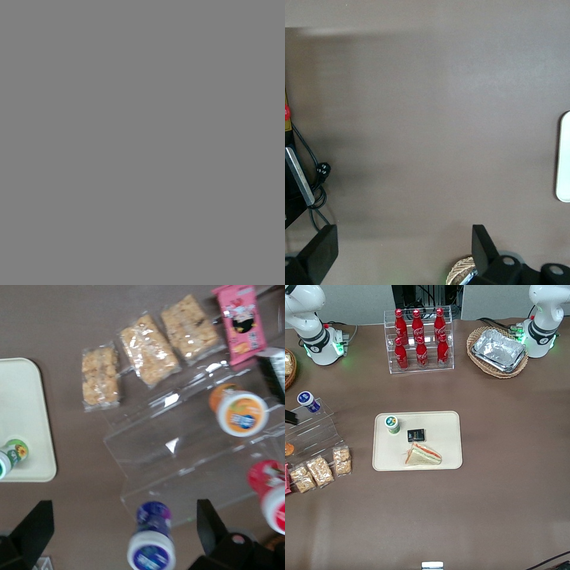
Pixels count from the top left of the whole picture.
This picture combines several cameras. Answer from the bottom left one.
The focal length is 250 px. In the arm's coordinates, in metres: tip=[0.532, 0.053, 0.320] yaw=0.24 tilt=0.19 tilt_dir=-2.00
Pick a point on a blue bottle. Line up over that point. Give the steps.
Blue bottle: pixel (151, 544)
Going straight down, the gripper lands at: (158, 399)
Error right in the picture: about 0.005 m (measured in the arm's xy plane; from this camera angle, the point appears left of the landing spot)
Error up in the picture: about -0.127 m
Picture right, in the arm's axes = (cos(yaw), sin(yaw)) = (cos(0.24), sin(0.24)) = (0.971, 0.238)
Picture up, in the arm's axes = (-sin(yaw), cos(yaw)) = (-0.238, 0.971)
Move = error right * picture right + error up * picture up = 0.005 * (0.971, 0.238) + (-0.127) * (-0.238, 0.971) = (0.035, -0.122) m
Target = tip + move = (0.532, 0.053) + (0.035, -0.122) = (0.567, -0.069) m
Distance to move = sqrt(0.035^2 + (-0.122)^2) = 0.127 m
Lined up before moving (within 0.02 m)? 0.127 >= 0.02, so no
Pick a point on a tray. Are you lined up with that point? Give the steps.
Tray: pixel (6, 392)
Going straight down, the gripper lands at: (158, 399)
Error right in the picture: about -0.308 m
Error up in the picture: about 0.015 m
Picture right, in the arm's axes = (cos(yaw), sin(yaw)) = (cos(0.24), sin(0.24)) = (0.971, 0.238)
Picture up, in the arm's axes = (-sin(yaw), cos(yaw)) = (-0.238, 0.971)
Move = error right * picture right + error up * picture up = -0.308 * (0.971, 0.238) + 0.015 * (-0.238, 0.971) = (-0.303, -0.059) m
Target = tip + move = (0.532, 0.053) + (-0.303, -0.059) = (0.229, -0.006) m
Distance to move = sqrt((-0.303)^2 + (-0.059)^2) = 0.309 m
Lined up (within 0.02 m)? 0.309 >= 0.02, so no
